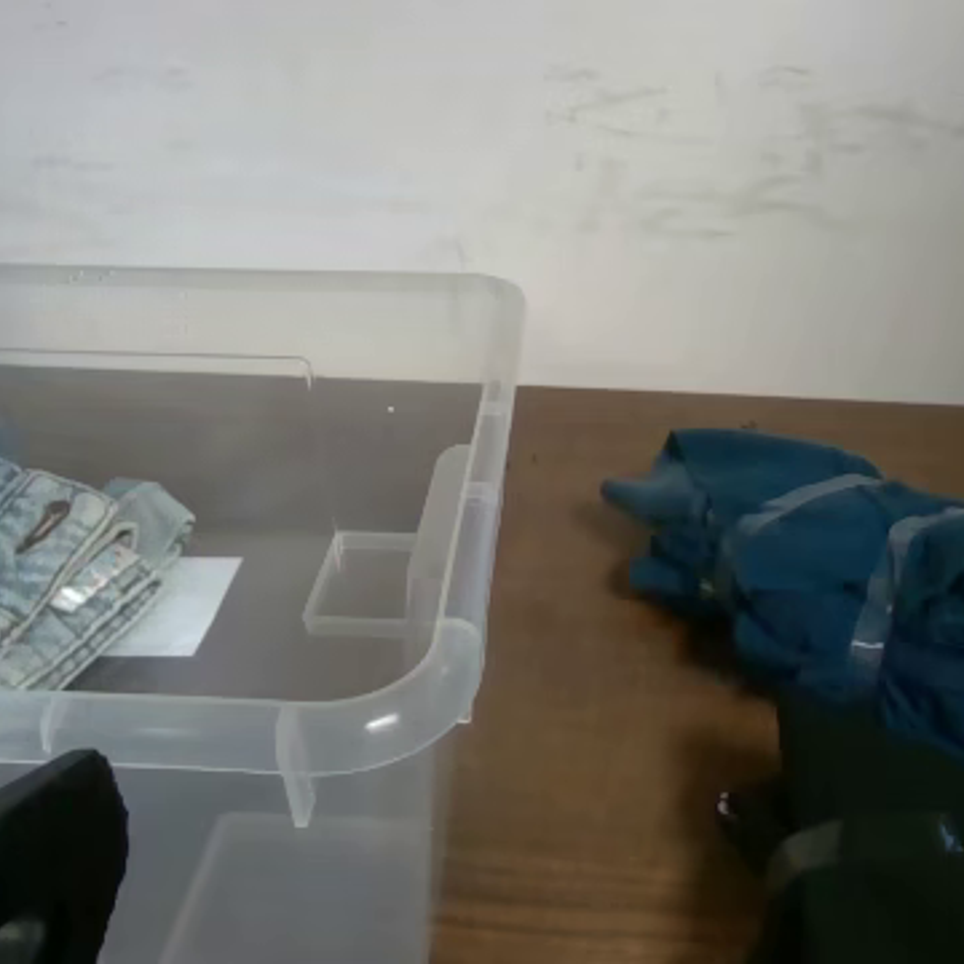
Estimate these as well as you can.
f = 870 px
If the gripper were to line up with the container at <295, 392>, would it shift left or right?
Left
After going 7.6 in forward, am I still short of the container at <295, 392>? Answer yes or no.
Yes
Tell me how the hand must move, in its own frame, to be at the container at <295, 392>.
Left by 4.5 in / down by 2.4 in / forward by 12.3 in
